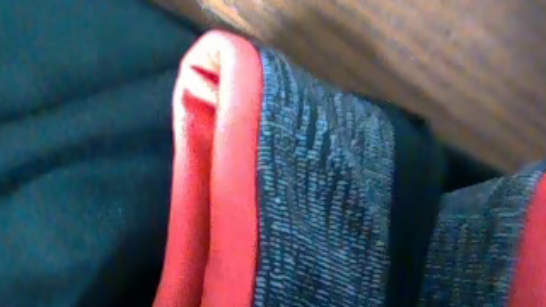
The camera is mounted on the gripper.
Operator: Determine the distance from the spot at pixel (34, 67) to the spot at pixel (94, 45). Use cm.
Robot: 1.9 cm
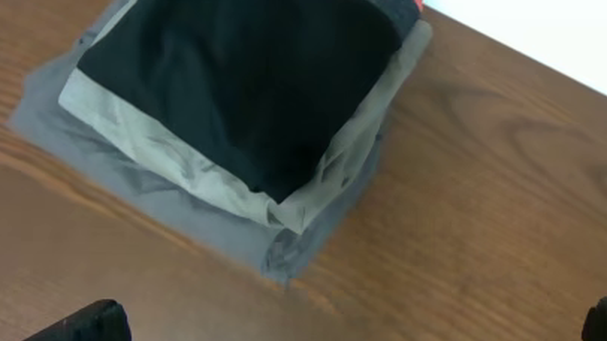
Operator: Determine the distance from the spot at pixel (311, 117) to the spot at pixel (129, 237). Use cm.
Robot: 18.9 cm
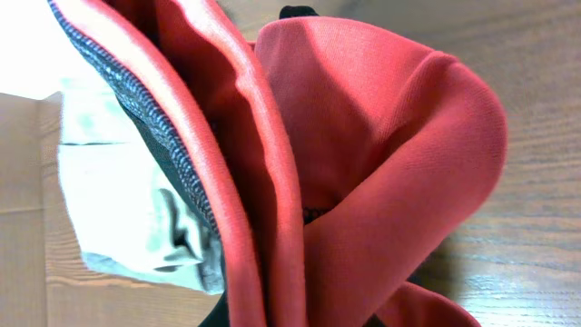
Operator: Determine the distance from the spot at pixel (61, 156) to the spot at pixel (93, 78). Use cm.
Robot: 11.0 cm
